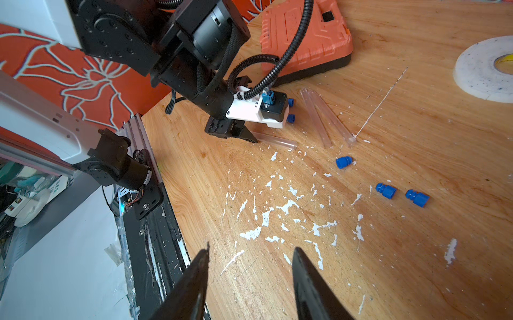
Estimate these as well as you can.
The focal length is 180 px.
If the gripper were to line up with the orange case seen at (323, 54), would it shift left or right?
My answer: right.
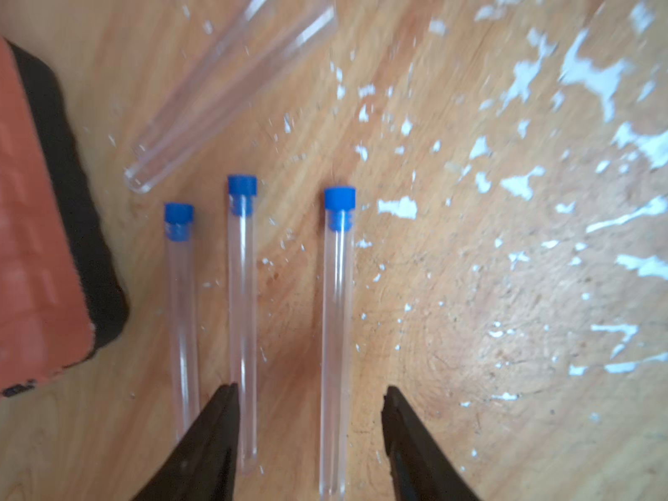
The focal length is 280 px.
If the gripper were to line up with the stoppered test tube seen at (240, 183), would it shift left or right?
My answer: left.
